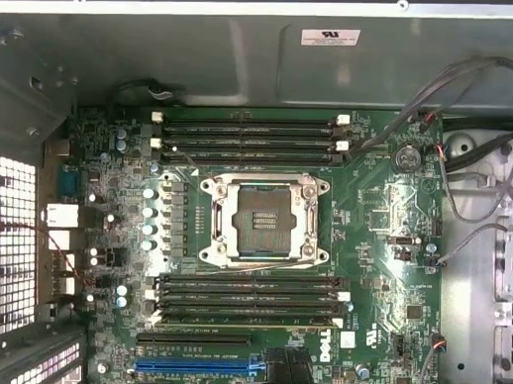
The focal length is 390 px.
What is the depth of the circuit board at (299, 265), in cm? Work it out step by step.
True span ≈ 27.8 cm
Endpoints: (86, 269), (435, 264)
Span in the image = √((435 - 86)² + (269 - 264)²) = 349 px
Distance = focal length × true span / span in the image = 390 × 27.8 / 349 = 31.1 cm
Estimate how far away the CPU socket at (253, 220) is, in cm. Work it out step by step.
True span ≈ 8.4 cm
Endpoints: (211, 220), (317, 221)
Span in the image = √((317 - 211)² + (221 - 220)²) = 106 px
Distance = focal length × true span / span in the image = 390 × 8.4 / 106 = 30.9 cm
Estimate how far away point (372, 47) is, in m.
0.216
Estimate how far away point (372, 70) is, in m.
0.248
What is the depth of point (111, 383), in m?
0.313
